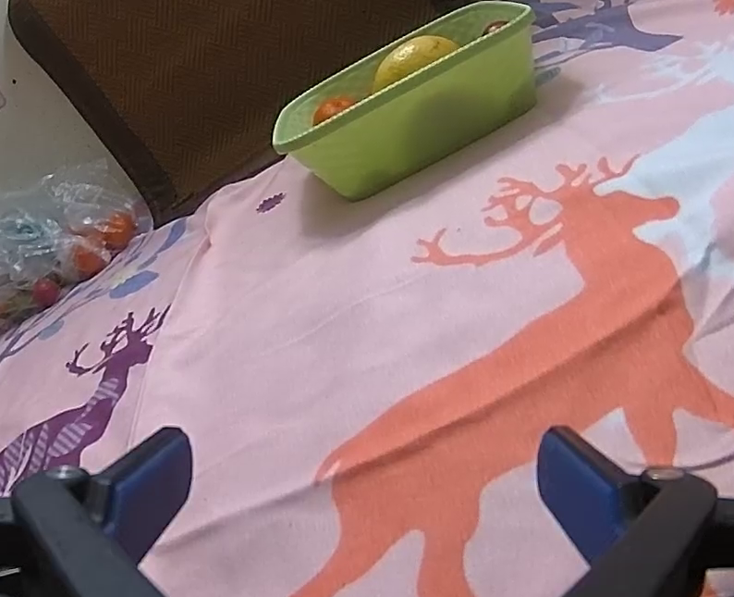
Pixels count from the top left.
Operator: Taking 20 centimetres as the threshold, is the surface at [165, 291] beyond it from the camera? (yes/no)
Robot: yes
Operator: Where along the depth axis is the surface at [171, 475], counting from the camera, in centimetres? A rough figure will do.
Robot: approx. 13 centimetres
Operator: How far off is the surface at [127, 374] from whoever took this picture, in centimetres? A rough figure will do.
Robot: approx. 37 centimetres
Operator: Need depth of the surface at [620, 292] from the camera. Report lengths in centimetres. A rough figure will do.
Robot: approx. 22 centimetres
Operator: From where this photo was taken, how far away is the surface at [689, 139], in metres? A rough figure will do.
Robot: approx. 0.26 metres
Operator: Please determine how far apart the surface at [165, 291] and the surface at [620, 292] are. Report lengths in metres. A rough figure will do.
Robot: approx. 0.32 metres
